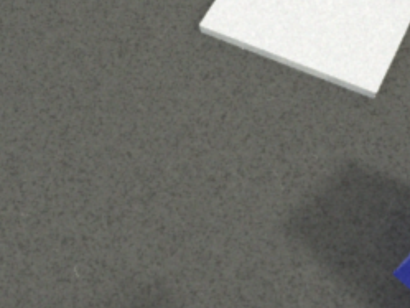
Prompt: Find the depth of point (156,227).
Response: About 240 millimetres from the camera.

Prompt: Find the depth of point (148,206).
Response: About 246 millimetres from the camera.

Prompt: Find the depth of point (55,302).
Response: About 227 millimetres from the camera.

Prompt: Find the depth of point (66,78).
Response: About 285 millimetres from the camera.

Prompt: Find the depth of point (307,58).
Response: About 274 millimetres from the camera.

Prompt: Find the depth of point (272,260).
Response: About 229 millimetres from the camera.

